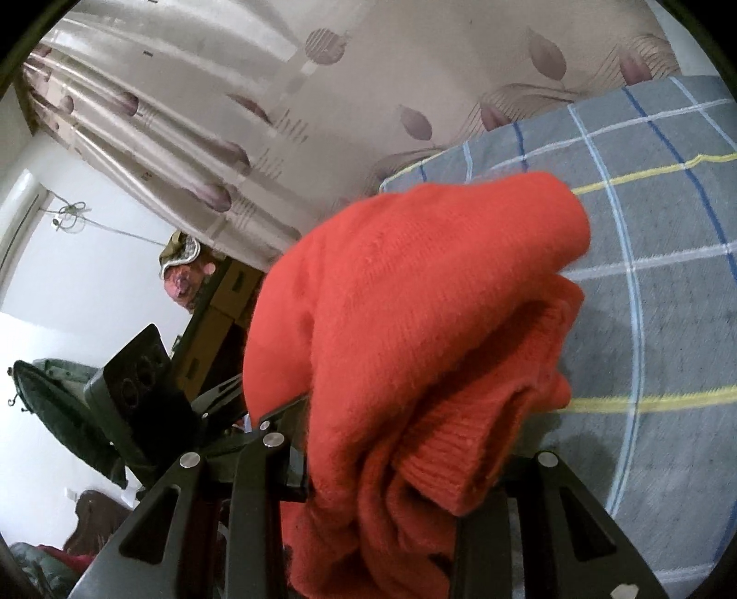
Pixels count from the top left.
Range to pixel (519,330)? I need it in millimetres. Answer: 85 mm
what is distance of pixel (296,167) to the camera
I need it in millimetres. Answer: 612 mm
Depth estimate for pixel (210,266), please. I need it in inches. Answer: 44.0 in
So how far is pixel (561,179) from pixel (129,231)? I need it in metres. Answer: 1.862 m
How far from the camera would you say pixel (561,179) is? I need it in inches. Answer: 9.5 in
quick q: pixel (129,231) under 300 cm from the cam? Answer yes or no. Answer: yes
